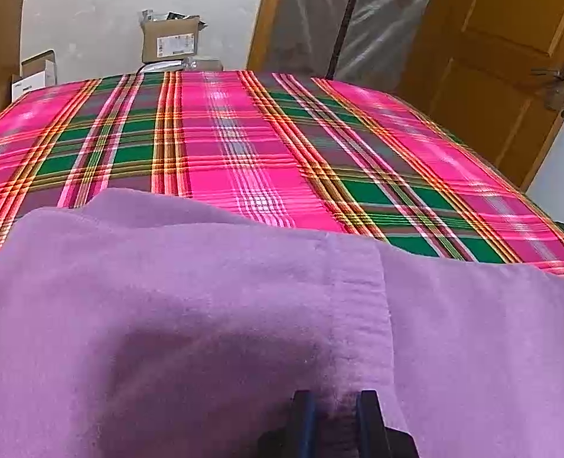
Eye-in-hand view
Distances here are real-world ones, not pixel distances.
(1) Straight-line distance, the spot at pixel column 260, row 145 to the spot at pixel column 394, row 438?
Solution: Roughly 31.5 centimeters in a straight line.
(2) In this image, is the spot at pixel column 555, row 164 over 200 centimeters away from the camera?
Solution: No.
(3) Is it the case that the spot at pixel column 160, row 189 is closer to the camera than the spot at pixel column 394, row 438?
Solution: No.
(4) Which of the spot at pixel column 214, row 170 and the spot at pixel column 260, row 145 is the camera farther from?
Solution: Probably the spot at pixel column 260, row 145.
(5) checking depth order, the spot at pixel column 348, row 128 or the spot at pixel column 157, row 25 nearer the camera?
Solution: The spot at pixel column 348, row 128 is closer to the camera.
